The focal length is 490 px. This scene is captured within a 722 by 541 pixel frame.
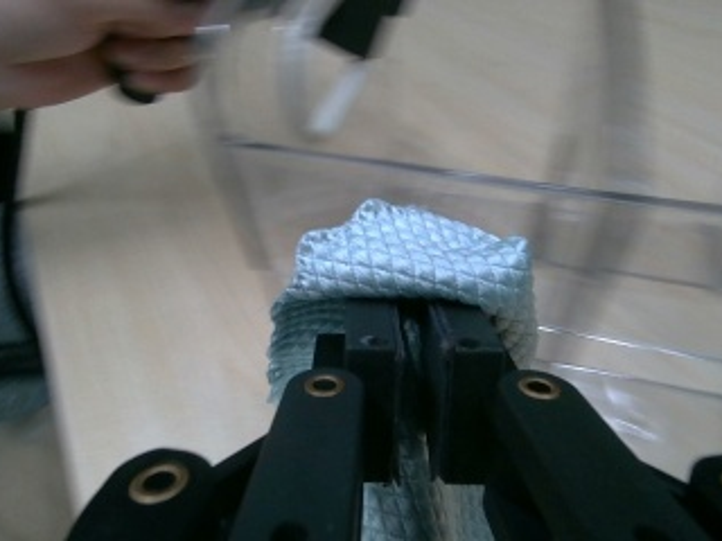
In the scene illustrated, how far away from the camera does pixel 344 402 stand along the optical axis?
6.7 cm

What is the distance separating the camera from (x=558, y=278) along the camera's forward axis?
23.1 cm

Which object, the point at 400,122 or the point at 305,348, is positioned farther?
the point at 400,122

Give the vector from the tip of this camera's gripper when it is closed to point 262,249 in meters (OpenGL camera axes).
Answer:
(-0.059, 0.020, -0.147)

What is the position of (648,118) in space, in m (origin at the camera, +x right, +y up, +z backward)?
(0.183, 0.097, -0.313)

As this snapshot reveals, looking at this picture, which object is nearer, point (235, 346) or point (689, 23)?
point (235, 346)

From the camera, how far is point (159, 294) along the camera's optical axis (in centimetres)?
24.3

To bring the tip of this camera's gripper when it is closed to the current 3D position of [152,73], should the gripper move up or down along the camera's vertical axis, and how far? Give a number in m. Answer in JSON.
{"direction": "up", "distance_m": 0.101}

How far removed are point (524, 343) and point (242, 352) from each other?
0.469 ft

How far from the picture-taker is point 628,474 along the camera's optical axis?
0.175 ft

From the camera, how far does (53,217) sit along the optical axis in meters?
0.29

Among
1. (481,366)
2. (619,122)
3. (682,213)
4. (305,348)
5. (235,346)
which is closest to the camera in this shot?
(481,366)

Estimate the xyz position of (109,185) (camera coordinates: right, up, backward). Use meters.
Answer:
(-0.160, 0.054, -0.308)

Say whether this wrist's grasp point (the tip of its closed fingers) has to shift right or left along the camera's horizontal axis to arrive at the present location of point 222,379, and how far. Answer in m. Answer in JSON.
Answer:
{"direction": "left", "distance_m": 0.066}

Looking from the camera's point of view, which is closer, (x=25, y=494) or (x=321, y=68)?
(x=25, y=494)

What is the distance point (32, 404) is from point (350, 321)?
1.13 m

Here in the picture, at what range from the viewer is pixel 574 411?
2.54 inches

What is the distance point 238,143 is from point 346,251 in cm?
26.0

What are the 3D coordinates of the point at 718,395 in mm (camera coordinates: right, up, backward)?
(136, -48, -187)

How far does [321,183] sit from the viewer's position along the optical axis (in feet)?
0.96

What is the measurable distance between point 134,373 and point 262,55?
1.009 ft

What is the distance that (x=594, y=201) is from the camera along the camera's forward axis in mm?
265

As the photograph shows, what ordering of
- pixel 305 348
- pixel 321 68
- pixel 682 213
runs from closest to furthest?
pixel 305 348 → pixel 682 213 → pixel 321 68

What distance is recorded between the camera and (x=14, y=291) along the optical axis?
315mm

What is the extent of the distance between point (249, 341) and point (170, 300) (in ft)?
0.17

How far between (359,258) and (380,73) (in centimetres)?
32.2

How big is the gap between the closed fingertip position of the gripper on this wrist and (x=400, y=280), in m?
0.02
